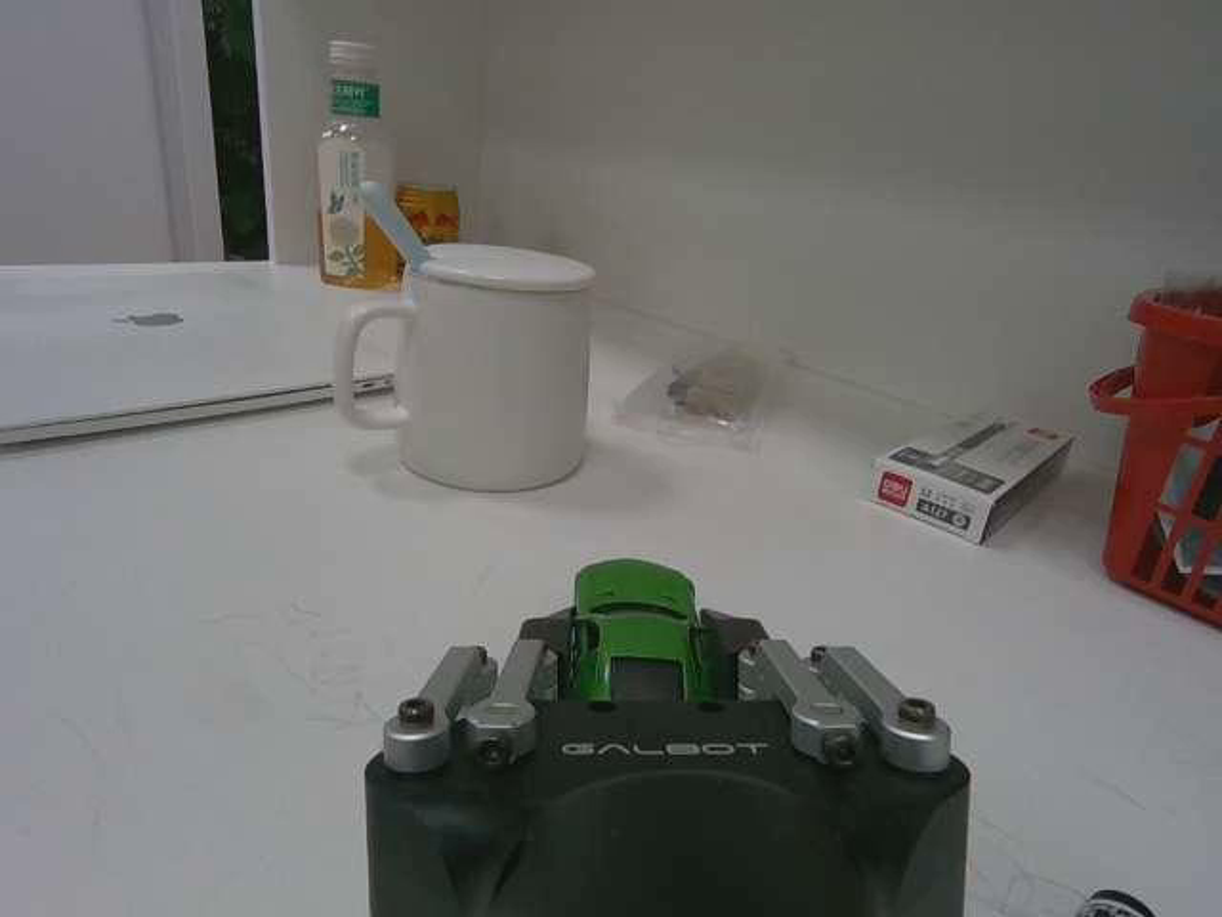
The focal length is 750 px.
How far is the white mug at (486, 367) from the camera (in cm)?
32.1
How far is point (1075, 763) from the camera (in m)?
0.216
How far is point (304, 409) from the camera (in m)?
0.404
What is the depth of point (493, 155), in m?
0.845
